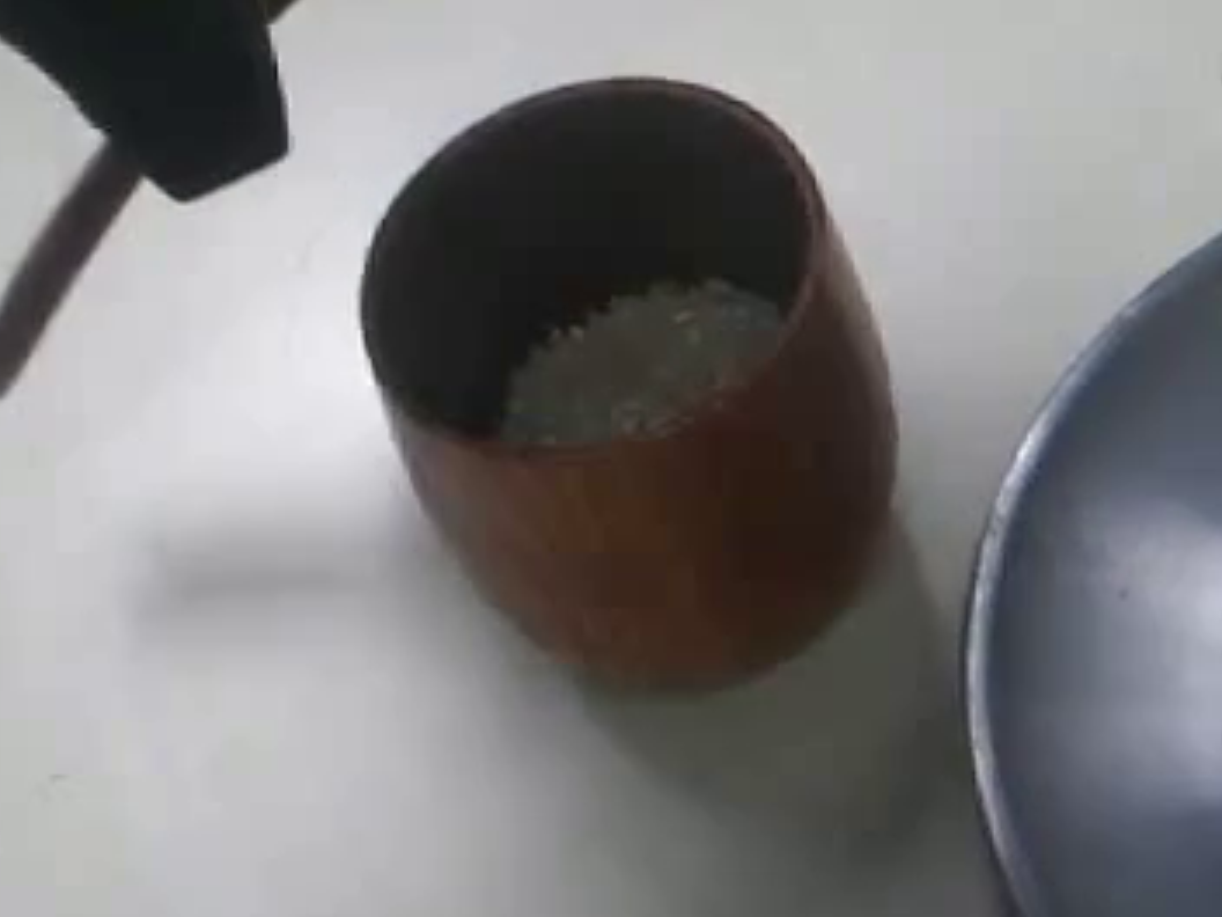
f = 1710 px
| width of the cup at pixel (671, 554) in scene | 7 centimeters. |
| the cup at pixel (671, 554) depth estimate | 23 centimeters. |
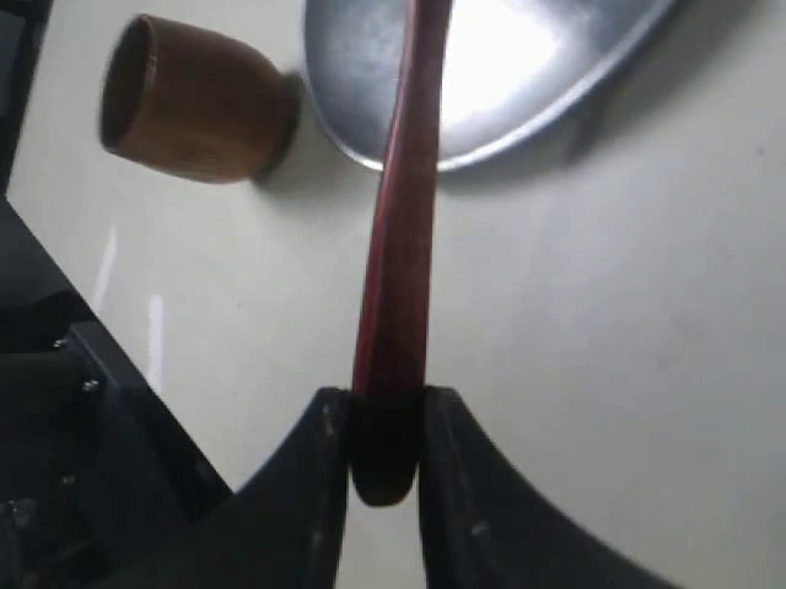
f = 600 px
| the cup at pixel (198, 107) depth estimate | 27 centimeters. |
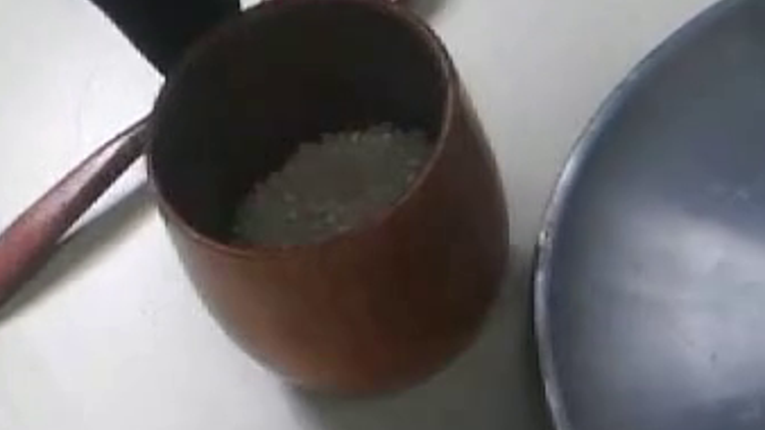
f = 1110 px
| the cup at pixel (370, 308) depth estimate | 22 centimeters. |
